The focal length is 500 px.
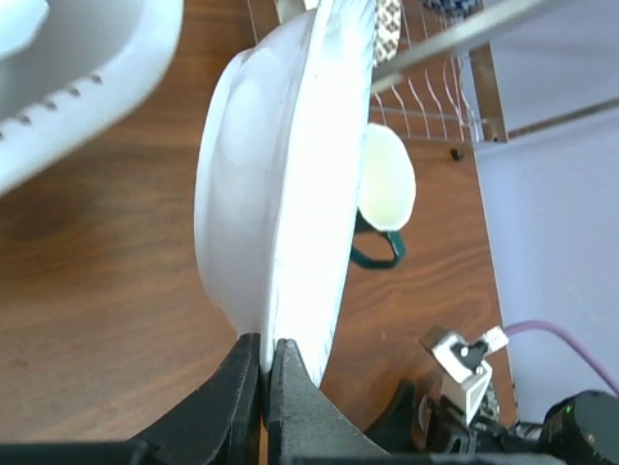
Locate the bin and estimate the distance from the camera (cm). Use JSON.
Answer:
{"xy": [72, 94], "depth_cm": 19.7}

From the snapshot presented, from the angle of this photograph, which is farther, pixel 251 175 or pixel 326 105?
pixel 326 105

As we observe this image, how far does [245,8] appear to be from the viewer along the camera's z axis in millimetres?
465

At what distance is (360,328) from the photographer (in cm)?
51.7

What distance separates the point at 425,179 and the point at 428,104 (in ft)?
0.324

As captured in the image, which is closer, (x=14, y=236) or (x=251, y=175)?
(x=251, y=175)

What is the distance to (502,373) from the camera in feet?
2.412

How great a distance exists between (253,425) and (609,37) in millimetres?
752

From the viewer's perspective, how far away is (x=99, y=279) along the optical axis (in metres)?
0.337

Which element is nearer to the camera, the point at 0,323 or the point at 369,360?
the point at 0,323

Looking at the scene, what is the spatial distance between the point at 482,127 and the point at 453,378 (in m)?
0.395

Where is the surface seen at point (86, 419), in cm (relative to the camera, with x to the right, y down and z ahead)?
(-14.7, 12.3, 31.7)

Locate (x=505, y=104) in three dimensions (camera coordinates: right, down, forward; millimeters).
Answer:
(291, -189, 761)

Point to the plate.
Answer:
[302,170]

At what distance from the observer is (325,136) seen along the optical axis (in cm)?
19.6

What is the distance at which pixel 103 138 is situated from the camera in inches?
13.97

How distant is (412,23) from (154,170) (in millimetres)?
418

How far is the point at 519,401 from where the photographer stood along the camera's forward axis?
78.0 centimetres

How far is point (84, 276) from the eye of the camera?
0.331 m
